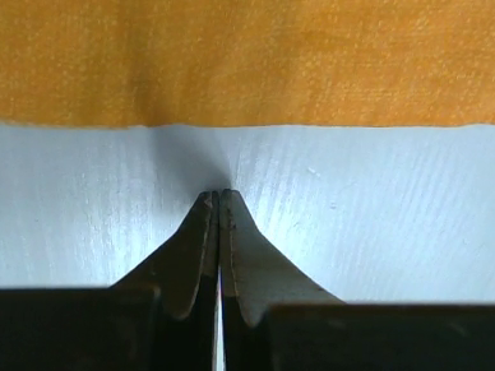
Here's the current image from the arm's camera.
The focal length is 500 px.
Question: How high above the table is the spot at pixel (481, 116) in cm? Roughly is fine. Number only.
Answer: 0

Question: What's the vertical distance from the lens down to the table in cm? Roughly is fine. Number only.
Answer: 10

